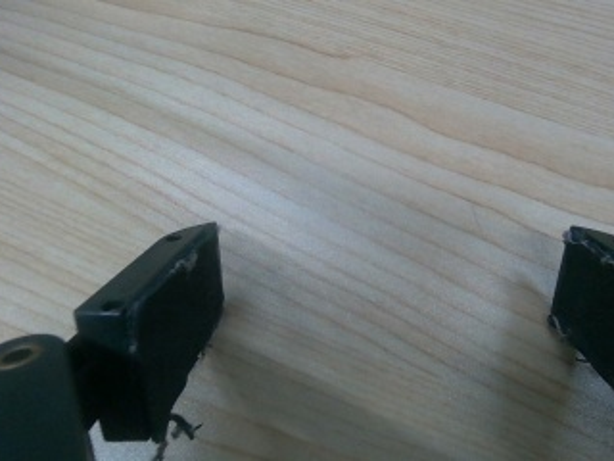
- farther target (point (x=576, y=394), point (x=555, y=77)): Point (x=555, y=77)
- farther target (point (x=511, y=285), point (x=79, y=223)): Point (x=79, y=223)
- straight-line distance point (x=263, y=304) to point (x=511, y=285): 79 mm
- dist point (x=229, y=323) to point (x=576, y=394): 108 mm
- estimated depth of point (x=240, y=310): 136 mm
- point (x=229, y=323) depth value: 135 mm
